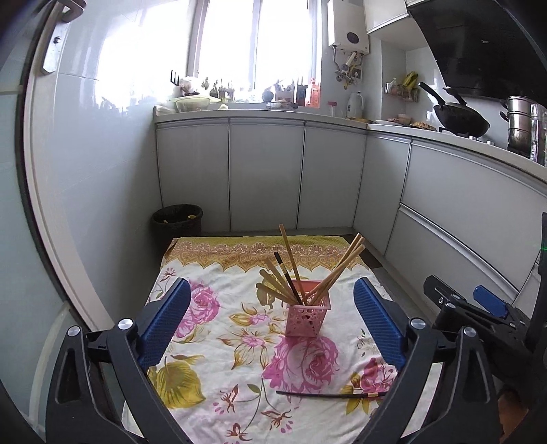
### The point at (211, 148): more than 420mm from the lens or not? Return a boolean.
true

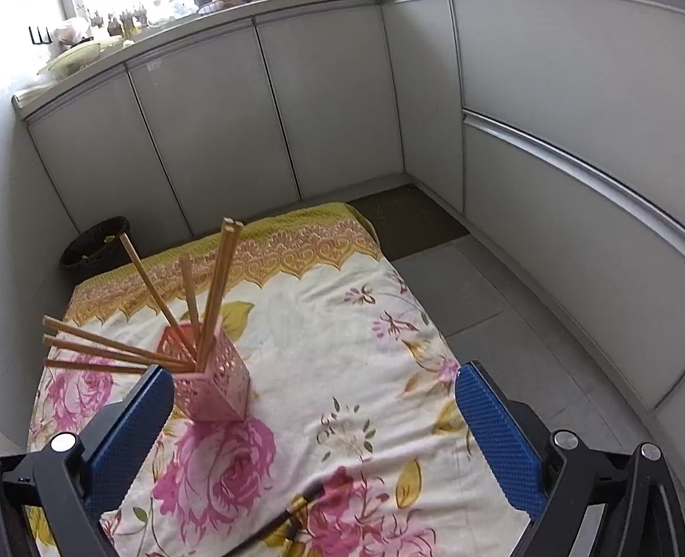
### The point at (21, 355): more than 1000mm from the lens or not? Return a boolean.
false

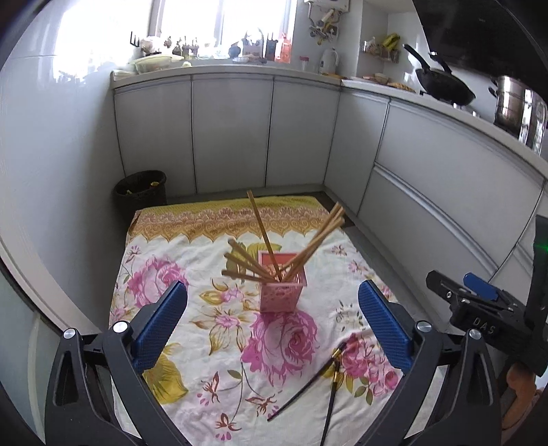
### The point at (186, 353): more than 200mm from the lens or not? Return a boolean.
true

